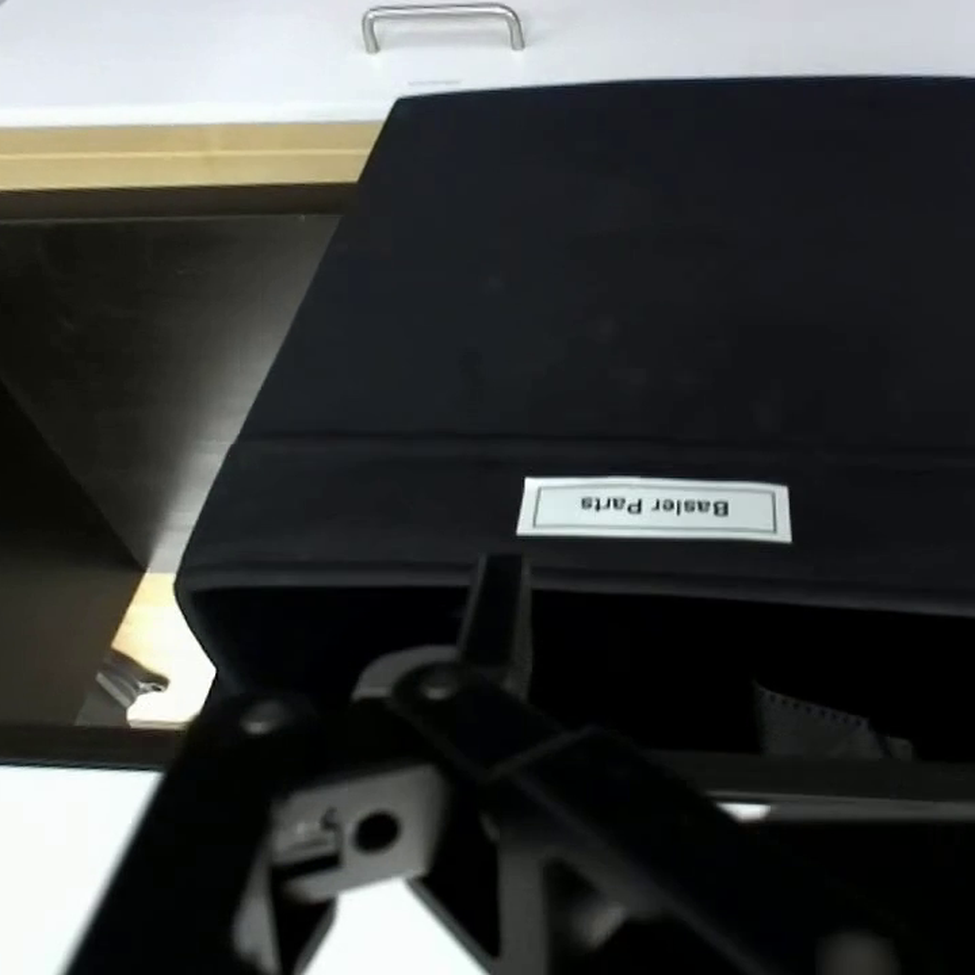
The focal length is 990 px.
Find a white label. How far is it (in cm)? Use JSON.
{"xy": [653, 509], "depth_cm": 32.7}
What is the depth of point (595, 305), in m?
0.405
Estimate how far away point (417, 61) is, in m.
0.676
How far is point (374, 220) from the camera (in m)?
0.456
